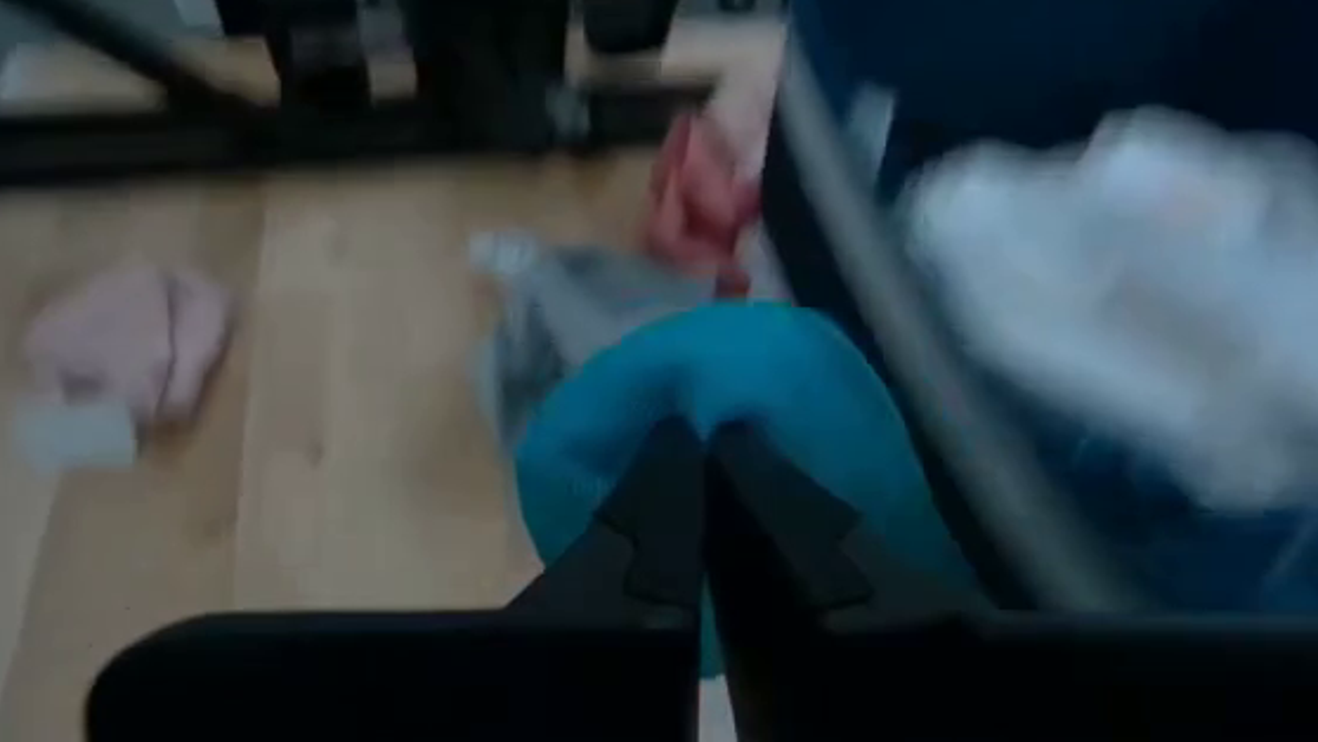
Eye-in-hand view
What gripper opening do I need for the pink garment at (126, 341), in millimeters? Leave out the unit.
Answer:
89
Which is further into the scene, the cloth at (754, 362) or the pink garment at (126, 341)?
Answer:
pink garment
